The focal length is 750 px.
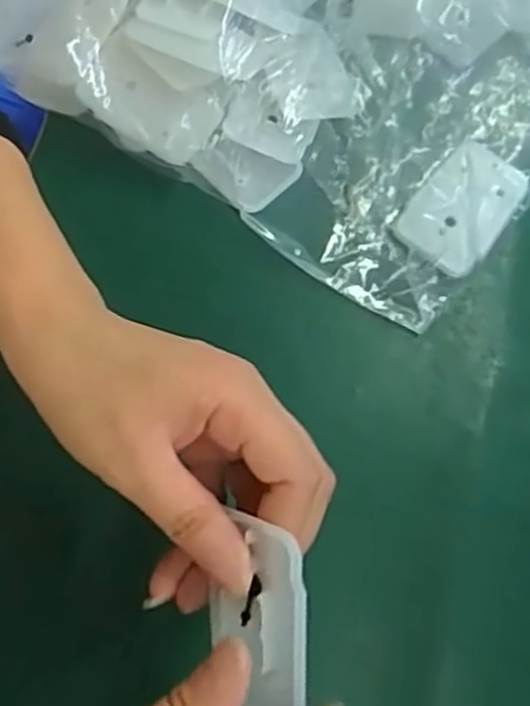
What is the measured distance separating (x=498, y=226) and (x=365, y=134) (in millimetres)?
80

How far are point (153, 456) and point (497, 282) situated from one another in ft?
0.687

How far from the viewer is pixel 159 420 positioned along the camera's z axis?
0.808 ft

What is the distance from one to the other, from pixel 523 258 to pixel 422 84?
4.16 inches

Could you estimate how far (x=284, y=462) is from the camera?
0.828ft

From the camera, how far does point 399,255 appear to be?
373 mm

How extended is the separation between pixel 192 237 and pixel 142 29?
0.106 metres

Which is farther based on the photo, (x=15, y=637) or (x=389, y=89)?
(x=389, y=89)

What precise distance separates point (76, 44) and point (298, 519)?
245 millimetres

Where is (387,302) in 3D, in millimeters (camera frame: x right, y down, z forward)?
(58, -27, 371)

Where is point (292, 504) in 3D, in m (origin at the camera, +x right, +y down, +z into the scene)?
(0.008, 0.047, 0.252)

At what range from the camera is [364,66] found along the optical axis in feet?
1.292

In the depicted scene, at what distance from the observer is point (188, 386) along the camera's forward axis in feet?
0.817

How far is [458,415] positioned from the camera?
0.364m

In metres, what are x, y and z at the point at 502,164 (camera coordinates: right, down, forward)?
(0.118, -0.097, 0.382)

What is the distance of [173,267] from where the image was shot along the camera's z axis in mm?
370

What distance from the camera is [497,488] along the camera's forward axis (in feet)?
1.204

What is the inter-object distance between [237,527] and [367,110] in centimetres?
23.4

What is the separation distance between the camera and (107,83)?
0.358 meters
